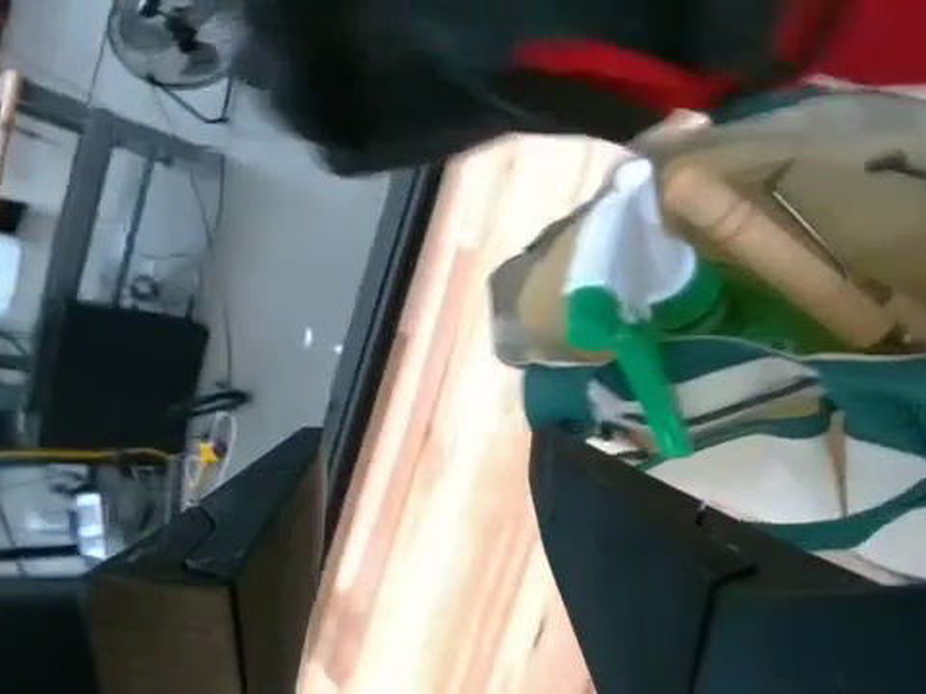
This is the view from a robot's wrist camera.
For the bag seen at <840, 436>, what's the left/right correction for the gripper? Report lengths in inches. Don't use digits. right five inches
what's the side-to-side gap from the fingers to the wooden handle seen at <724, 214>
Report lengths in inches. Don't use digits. right four inches
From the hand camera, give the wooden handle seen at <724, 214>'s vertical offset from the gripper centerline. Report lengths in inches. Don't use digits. up one inch
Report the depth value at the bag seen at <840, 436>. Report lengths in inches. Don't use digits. seven inches
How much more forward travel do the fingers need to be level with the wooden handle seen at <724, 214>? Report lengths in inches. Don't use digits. five inches
